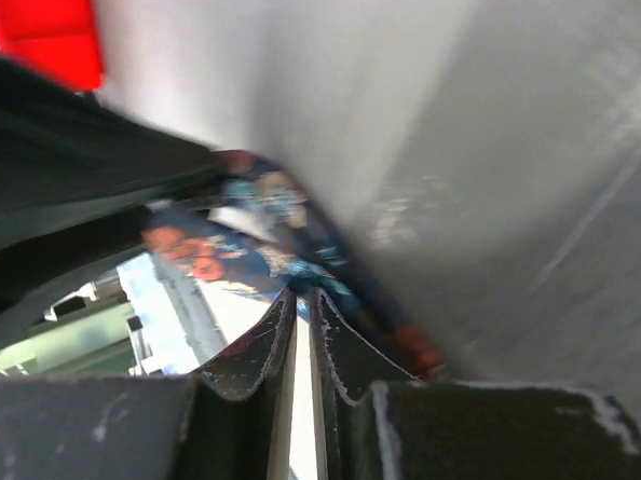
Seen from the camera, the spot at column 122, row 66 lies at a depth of 12.7 in.
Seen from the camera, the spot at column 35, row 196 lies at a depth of 4.7 in.
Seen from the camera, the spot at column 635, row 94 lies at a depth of 2.5 in.
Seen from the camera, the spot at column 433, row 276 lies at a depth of 4.4 in.
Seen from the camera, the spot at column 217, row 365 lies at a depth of 3.2 in.
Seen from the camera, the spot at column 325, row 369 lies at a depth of 3.2 in.
